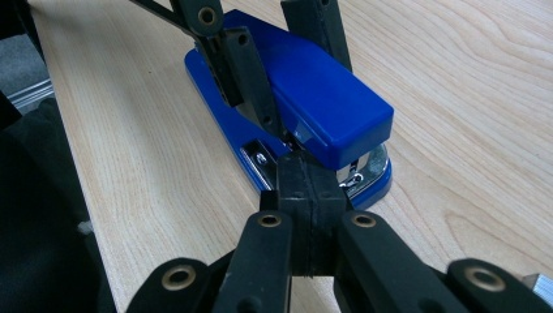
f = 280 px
camera depth of the point at (321, 213): 7 cm
camera depth of the point at (424, 35): 18 cm
depth reading for the point at (261, 28): 11 cm
the point at (391, 111) or the point at (189, 249) in front: the point at (391, 111)
the point at (54, 82) observed depth: 19 cm
